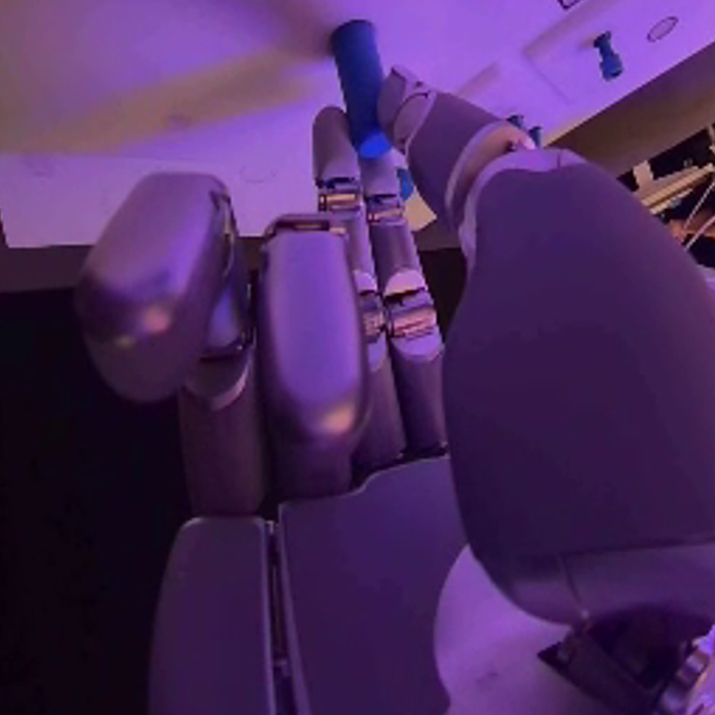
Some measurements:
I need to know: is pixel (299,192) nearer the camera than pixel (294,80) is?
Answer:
No
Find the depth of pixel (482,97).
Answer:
183 millimeters
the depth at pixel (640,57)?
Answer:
167 millimeters
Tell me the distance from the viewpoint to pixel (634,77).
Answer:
195 millimeters
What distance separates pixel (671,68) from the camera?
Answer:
203 millimeters
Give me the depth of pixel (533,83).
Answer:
181 millimeters
